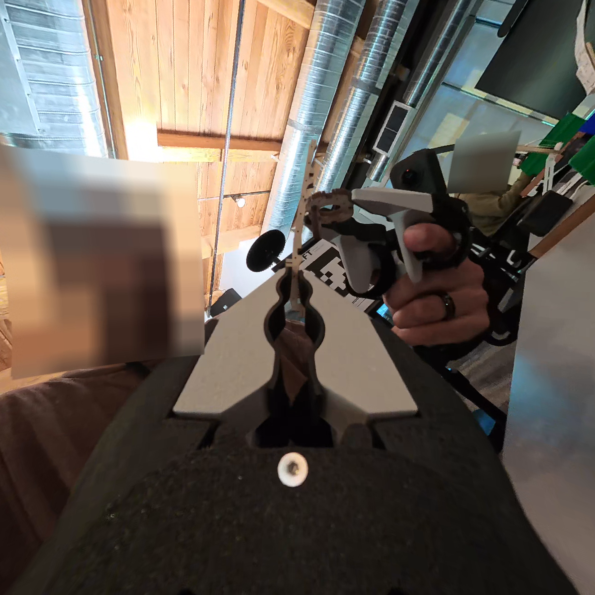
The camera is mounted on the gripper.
depth of the point at (x=131, y=127): 172.1 centimetres.
more remote of the point at (x=198, y=28) and the point at (x=279, y=306): The point at (x=198, y=28).
distance camera to the point at (x=349, y=308): 10.1 centimetres.
the point at (x=264, y=367) camera range: 7.6 centimetres.
